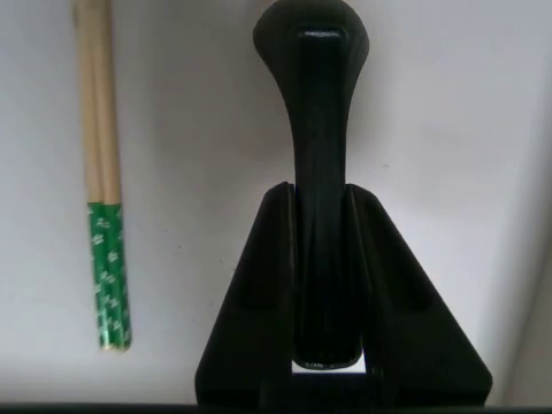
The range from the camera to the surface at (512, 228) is 20.3 cm.
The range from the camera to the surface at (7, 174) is 19.0 cm.
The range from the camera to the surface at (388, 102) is 18.1 cm.
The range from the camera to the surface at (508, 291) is 21.3 cm.
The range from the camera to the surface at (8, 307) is 20.6 cm.
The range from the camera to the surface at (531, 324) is 20.7 cm.
